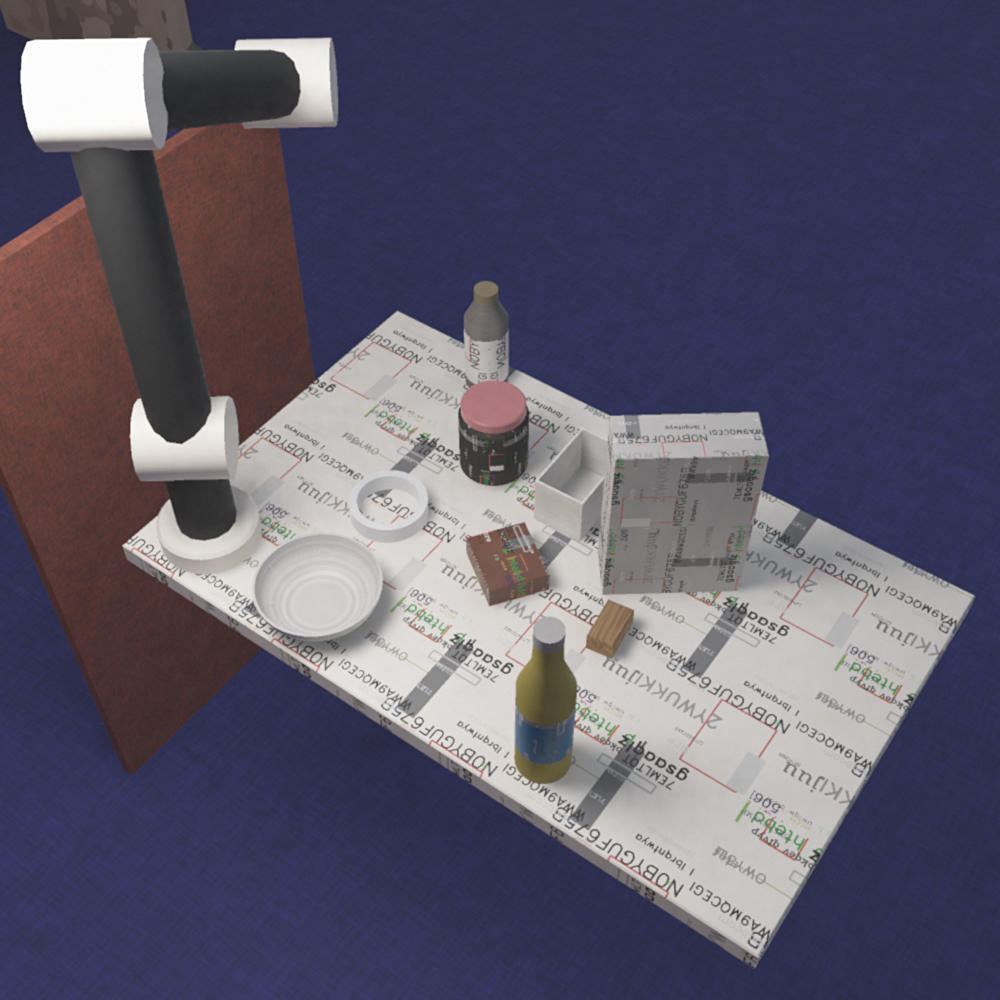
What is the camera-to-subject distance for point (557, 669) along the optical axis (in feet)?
4.000

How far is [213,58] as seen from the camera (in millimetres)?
1239

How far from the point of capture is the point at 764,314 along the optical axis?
9.689ft

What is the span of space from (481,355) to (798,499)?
1.119 metres

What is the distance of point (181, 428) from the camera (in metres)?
1.377

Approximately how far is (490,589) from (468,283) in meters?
1.661

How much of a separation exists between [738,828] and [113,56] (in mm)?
923

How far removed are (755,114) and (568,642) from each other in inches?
95.16

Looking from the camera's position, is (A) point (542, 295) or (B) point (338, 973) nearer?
(B) point (338, 973)

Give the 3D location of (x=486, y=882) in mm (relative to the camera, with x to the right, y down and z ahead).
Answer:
(-21, 603, 2063)

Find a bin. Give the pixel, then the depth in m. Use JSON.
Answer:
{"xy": [576, 482], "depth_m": 1.618}

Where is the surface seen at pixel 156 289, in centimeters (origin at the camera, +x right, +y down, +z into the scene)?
(-32.6, -20.0, 124.1)

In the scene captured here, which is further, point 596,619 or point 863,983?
point 863,983

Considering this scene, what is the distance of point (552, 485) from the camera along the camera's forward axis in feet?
5.186

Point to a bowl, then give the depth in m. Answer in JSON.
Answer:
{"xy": [317, 586], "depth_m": 1.510}

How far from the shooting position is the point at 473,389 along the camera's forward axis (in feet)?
5.167

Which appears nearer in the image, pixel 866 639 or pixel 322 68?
pixel 322 68

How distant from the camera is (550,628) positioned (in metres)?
1.194

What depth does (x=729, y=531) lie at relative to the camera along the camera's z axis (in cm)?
142.8
